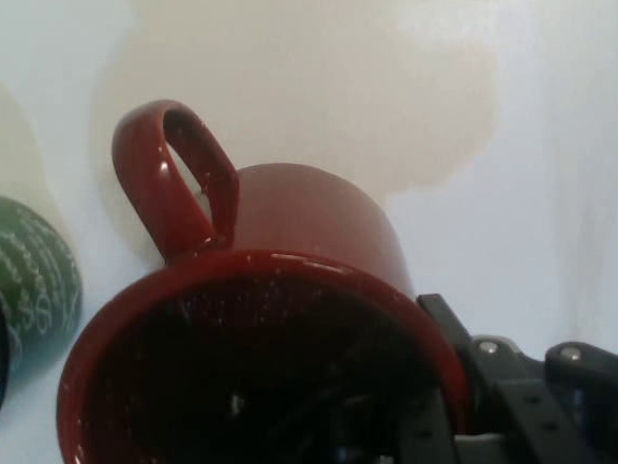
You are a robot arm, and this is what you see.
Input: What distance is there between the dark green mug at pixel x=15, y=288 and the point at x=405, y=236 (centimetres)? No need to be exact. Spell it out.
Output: Fourteen centimetres
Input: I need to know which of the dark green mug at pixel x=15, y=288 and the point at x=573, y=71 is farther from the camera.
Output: The point at x=573, y=71
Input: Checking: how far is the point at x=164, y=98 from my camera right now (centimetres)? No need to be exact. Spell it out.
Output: Twenty-six centimetres
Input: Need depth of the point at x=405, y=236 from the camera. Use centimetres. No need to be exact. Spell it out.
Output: Twenty-six centimetres
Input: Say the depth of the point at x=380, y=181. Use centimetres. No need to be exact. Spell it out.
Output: Twenty-six centimetres
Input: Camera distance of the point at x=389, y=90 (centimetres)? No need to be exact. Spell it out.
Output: Twenty-five centimetres
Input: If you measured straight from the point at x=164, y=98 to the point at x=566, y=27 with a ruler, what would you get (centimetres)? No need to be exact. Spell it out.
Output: Sixteen centimetres
